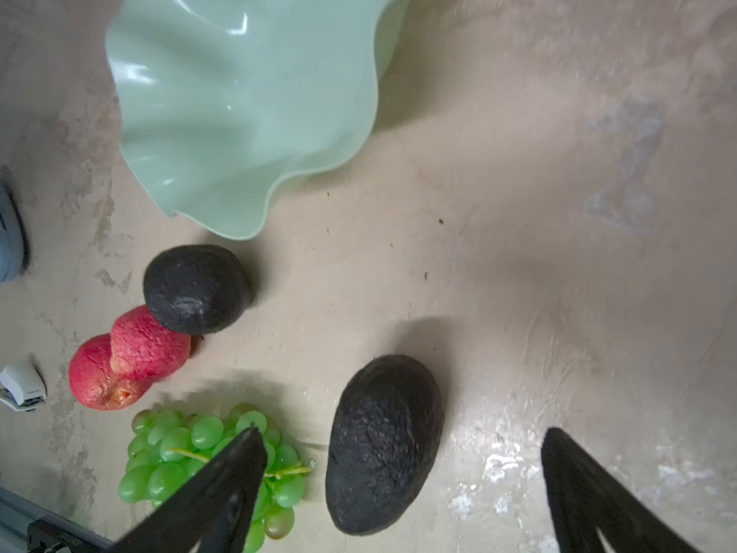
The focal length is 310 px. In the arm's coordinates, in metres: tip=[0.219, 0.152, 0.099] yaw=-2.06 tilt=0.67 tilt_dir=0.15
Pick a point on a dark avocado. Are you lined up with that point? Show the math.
Dark avocado: pixel (197, 289)
Going straight down, the gripper lands at: (466, 377)
Error right in the image ≈ -0.153 m
Error up in the image ≈ 0.047 m
Image right, in the arm's axes = (cos(yaw), sin(yaw)) = (cos(-2.06), sin(-2.06)) = (-0.470, -0.883)
Image up, in the arm's axes = (-sin(yaw), cos(yaw)) = (0.883, -0.470)
Move = error right × image right + error up × image up = -0.153 × (-0.470, -0.883) + 0.047 × (0.883, -0.470) = (0.113, 0.113) m
New position = tip + move = (0.219, 0.152) + (0.113, 0.113) = (0.332, 0.265) m
Distance to move = √(0.113² + 0.113²) = 0.160 m
Lined up (within 0.02 m)? 0.160 ≥ 0.02, so no
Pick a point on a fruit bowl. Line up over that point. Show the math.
Fruit bowl: pixel (246, 81)
Going straight down, the gripper lands at: (466, 377)
Error right in the image ≈ -0.165 m
Error up in the image ≈ 0.197 m
Image right, in the arm's axes = (cos(yaw), sin(yaw)) = (cos(-2.06), sin(-2.06)) = (-0.470, -0.883)
Image up, in the arm's axes = (-sin(yaw), cos(yaw)) = (0.883, -0.470)
Move = error right × image right + error up × image up = -0.165 × (-0.470, -0.883) + 0.197 × (0.883, -0.470) = (0.252, 0.053) m
New position = tip + move = (0.219, 0.152) + (0.252, 0.053) = (0.471, 0.205) m
Distance to move = √(0.252² + 0.053²) = 0.258 m
Lined up already (within 0.02 m)? 0.258 ≥ 0.02, so no
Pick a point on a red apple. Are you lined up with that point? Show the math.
Red apple: pixel (102, 390)
Going straight down, the gripper lands at: (466, 377)
Error right in the image ≈ -0.275 m
Error up in the image ≈ -0.026 m
Image right, in the arm's axes = (cos(yaw), sin(yaw)) = (cos(-2.06), sin(-2.06)) = (-0.470, -0.883)
Image up, in the arm's axes = (-sin(yaw), cos(yaw)) = (0.883, -0.470)
Move = error right × image right + error up × image up = -0.275 × (-0.470, -0.883) + (-0.026) × (0.883, -0.470) = (0.106, 0.255) m
New position = tip + move = (0.219, 0.152) + (0.106, 0.255) = (0.325, 0.407) m
Distance to move = √(0.106² + 0.255²) = 0.276 m
Lined up (within 0.02 m)? 0.276 ≥ 0.02, so no
